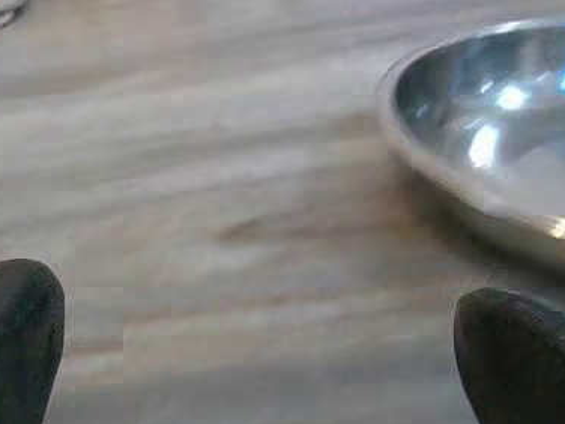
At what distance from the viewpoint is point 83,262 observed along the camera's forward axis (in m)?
0.177

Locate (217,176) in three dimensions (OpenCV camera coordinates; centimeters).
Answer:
(-2.3, -1.2, 21.6)

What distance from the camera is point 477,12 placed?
358 millimetres

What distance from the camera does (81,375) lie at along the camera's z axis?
139 millimetres

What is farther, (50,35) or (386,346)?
(50,35)

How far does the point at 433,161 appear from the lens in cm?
16.8

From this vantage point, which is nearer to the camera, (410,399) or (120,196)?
(410,399)

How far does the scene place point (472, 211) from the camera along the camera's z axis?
16.4 centimetres

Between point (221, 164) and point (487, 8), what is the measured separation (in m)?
0.217

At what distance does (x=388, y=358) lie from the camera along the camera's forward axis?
14.2 centimetres

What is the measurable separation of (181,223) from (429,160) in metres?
0.076

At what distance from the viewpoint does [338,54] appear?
1.028 ft

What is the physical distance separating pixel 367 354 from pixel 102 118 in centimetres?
17.3

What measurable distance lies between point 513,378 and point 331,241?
98 mm

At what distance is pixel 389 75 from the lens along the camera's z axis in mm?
208

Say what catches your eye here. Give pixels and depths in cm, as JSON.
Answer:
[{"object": "bowl", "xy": [556, 142], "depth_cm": 20.8}]

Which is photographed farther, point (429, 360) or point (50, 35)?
point (50, 35)

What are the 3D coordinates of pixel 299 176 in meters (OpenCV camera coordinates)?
(0.006, -0.012, 0.212)
